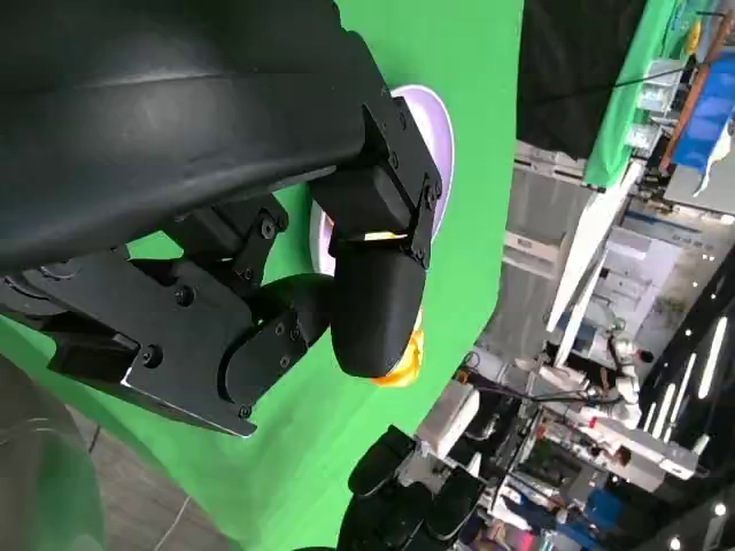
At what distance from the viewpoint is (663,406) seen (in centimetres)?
458.4

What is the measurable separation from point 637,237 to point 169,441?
4.895m

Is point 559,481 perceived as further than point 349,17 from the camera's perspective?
Yes

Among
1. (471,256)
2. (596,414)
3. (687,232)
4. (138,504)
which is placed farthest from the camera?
(687,232)

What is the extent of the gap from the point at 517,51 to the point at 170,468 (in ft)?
1.859

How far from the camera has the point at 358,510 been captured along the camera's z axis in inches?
13.46

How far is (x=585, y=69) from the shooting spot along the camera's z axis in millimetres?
932

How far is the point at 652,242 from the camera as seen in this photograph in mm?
4382

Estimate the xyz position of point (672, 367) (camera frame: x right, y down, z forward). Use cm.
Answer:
(306.8, 93.6, 460.0)

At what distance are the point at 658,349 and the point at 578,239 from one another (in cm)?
422.0

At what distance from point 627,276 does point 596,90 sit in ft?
13.847

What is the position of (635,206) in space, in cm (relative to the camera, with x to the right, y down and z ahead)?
(263.2, -72.0, 451.3)

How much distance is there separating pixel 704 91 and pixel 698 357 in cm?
442.5

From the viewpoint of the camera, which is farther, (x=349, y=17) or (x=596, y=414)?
(x=596, y=414)

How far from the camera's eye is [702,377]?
4.342 meters

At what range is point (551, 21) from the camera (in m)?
0.899

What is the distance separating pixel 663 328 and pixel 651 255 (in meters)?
0.818

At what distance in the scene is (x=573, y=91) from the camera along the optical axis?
98.0 cm

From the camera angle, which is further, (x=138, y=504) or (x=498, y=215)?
(x=138, y=504)

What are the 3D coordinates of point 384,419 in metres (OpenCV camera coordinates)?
(0.014, 0.197, 0.623)

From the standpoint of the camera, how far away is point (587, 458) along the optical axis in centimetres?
311.2

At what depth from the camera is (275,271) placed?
0.324 metres

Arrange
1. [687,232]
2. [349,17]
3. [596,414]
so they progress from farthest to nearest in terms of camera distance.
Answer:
[687,232] → [596,414] → [349,17]
